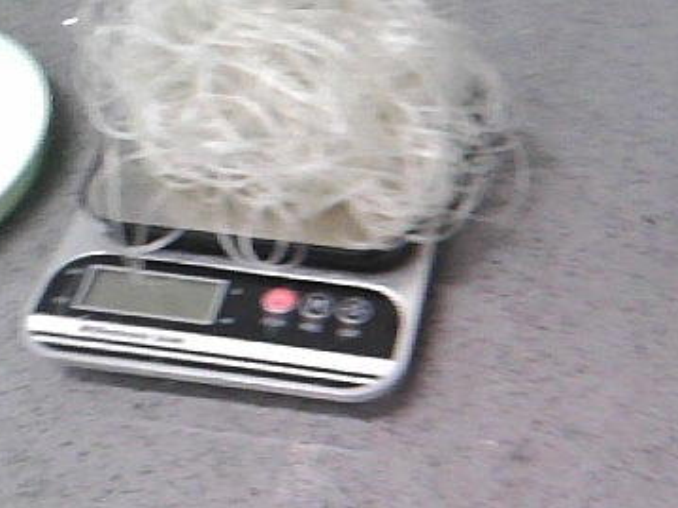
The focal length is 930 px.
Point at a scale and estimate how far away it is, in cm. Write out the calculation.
Pixel: (325, 325)
Edges: (48, 270), (415, 332)
Apparent span = √((415 − 48)² + (332 − 270)²) = 372 px
Real span ≈ 14.7 cm
Distance from the camera = focal length × real span ÷ apparent span = 930 × 14.7 ÷ 372 = 36.8 cm
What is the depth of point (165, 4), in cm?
33.7
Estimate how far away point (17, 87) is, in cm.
44.4
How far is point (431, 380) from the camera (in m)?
0.359
